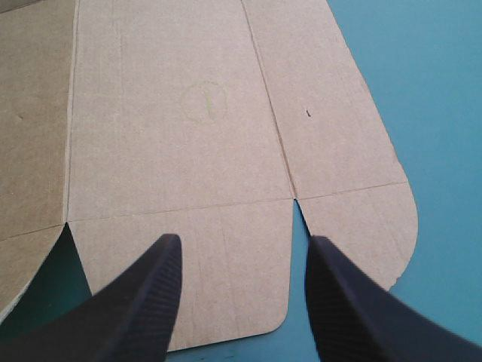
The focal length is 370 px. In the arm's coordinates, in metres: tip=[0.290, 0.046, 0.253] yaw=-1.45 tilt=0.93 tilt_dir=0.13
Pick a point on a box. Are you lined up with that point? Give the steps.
Box: pixel (181, 113)
Where the gripper would land if lowered straight down: (239, 336)
Error right in the picture: about -0.059 m
Error up in the picture: about 0.189 m
Picture right, in the arm's axes = (cos(yaw), sin(yaw)) = (cos(-1.45), sin(-1.45)) = (0.121, -0.993)
Picture up, in the arm's axes = (-sin(yaw), cos(yaw)) = (0.993, 0.121)
Move = error right * picture right + error up * picture up = -0.059 * (0.121, -0.993) + 0.189 * (0.993, 0.121) = (0.181, 0.081) m
New position = tip + move = (0.290, 0.046) + (0.181, 0.081) = (0.471, 0.127) m
Distance to move = sqrt(0.181^2 + 0.081^2) = 0.198 m
Lined up (within 0.02 m)? 0.198 >= 0.02, so no
